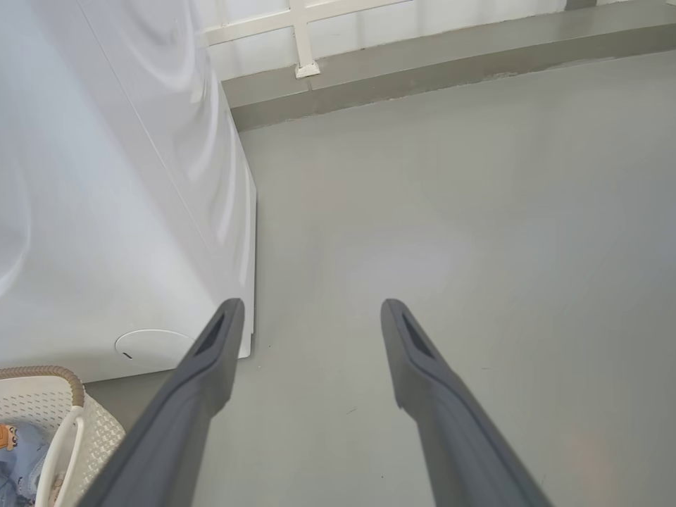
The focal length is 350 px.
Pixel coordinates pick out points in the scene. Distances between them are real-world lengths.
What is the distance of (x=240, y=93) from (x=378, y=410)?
872 mm

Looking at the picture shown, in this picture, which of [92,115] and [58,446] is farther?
[58,446]

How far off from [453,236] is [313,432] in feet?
1.216

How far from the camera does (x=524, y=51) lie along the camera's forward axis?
93.4cm

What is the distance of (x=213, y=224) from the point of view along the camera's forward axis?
39.4 cm

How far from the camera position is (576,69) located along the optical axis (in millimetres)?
932

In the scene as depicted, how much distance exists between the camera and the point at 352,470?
1.217ft

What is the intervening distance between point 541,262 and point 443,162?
0.293 m

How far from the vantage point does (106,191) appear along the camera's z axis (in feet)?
0.790

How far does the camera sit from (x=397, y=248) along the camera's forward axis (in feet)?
1.919

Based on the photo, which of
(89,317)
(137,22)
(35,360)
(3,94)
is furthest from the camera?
(35,360)

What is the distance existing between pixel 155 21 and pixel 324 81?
677mm

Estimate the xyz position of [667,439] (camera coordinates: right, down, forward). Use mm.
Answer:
(329, 185, 360)

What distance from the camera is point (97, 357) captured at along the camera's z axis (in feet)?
1.325

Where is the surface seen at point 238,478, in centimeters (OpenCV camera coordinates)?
(-11.0, 25.1, 37.3)

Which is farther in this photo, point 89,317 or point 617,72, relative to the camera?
point 617,72

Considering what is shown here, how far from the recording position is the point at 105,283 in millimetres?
311
